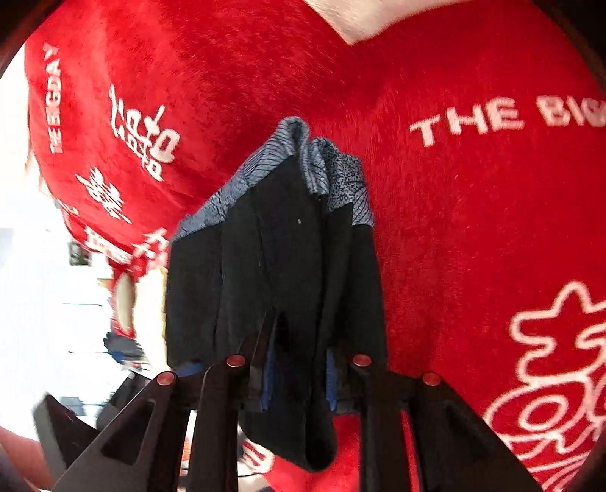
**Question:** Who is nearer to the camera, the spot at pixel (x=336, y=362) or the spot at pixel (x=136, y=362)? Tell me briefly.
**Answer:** Going with the spot at pixel (x=336, y=362).

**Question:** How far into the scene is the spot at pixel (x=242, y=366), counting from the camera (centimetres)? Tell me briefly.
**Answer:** Around 7.6 cm.

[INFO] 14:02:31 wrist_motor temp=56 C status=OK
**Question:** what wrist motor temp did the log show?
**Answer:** The log showed 56 C.

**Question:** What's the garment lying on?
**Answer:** It's on a red plush fabric with white lettering and characters.

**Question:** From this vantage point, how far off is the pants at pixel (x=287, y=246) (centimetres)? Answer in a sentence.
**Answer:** The pants at pixel (x=287, y=246) sit about 11.5 cm away.

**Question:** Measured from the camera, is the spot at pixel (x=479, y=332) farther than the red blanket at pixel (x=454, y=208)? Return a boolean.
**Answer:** False

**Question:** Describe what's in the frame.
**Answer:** A black gripper is at a folded dark garment with a grey-blue patterned band, on red fabric printed with white text.

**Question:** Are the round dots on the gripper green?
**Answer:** No, they're red.

